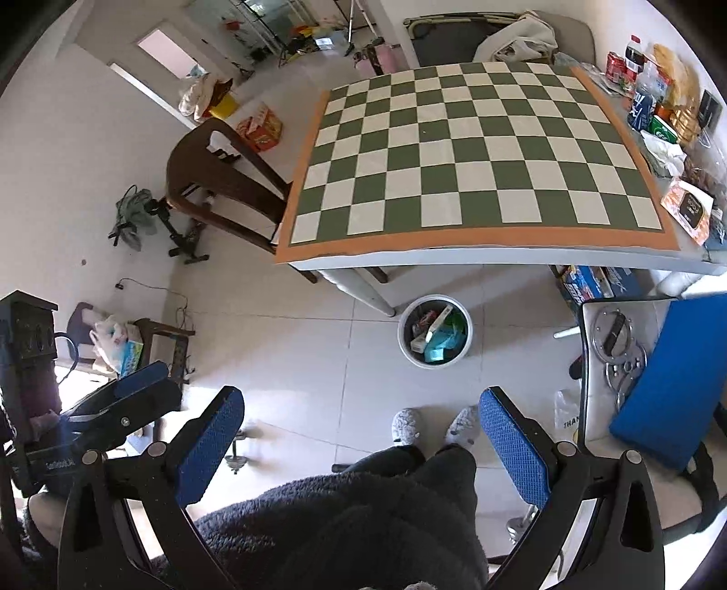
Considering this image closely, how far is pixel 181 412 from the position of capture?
168.8cm

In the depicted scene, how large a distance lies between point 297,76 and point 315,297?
282.5 centimetres

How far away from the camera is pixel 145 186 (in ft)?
5.294

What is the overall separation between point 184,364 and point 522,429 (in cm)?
219.7

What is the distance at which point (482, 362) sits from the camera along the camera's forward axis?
1030mm

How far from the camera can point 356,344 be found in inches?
49.96

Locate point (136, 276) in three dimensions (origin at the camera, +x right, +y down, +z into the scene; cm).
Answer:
(-175.1, -23.6, 165.0)

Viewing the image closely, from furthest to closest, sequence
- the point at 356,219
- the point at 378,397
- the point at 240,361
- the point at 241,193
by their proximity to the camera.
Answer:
the point at 240,361 → the point at 378,397 → the point at 241,193 → the point at 356,219

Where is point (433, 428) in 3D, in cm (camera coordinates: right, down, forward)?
(28.7, 49.2, 103.8)

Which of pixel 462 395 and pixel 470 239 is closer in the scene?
pixel 470 239

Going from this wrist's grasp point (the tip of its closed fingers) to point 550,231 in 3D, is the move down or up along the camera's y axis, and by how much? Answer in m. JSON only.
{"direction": "up", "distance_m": 0.167}

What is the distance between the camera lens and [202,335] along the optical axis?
175.7 cm

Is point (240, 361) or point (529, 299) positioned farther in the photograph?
point (240, 361)

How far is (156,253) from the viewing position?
181.6 cm

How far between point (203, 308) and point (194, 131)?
1.371 metres

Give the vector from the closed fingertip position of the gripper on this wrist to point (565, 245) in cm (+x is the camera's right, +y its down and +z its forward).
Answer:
(34.3, -14.1, 24.7)

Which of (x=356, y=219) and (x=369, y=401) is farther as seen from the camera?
(x=369, y=401)

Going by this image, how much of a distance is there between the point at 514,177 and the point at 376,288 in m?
0.900

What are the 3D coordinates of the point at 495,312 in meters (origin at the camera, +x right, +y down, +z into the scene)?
(0.543, 0.022, 1.054)

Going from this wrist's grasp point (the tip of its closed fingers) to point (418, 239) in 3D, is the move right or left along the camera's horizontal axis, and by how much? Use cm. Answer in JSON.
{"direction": "right", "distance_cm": 9.8}

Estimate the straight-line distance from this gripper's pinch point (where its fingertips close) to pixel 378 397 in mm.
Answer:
1098

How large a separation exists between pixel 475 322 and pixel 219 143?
3.277 m

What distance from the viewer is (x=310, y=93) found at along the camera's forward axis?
2.097 m

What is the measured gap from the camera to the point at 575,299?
824 mm

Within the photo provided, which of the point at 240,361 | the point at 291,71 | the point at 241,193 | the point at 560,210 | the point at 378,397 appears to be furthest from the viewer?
the point at 291,71

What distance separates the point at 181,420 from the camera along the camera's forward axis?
167.3cm

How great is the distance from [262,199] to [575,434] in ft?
4.989
